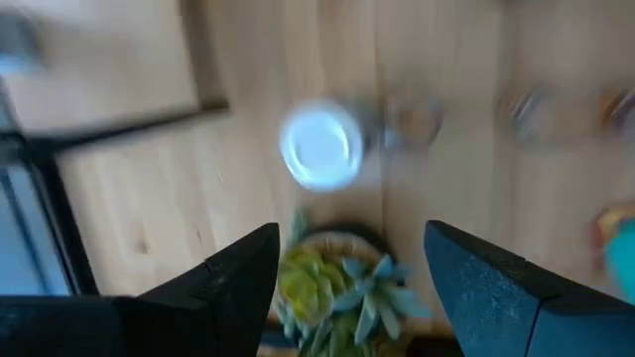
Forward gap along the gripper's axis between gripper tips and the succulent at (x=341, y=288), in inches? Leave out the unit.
3.4
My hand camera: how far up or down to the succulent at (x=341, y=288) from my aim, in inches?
down: 3.5
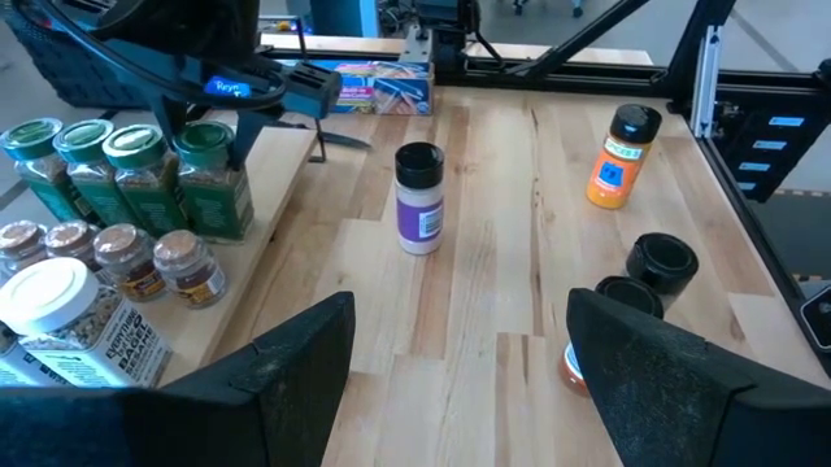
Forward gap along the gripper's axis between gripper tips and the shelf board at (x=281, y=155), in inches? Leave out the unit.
15.8
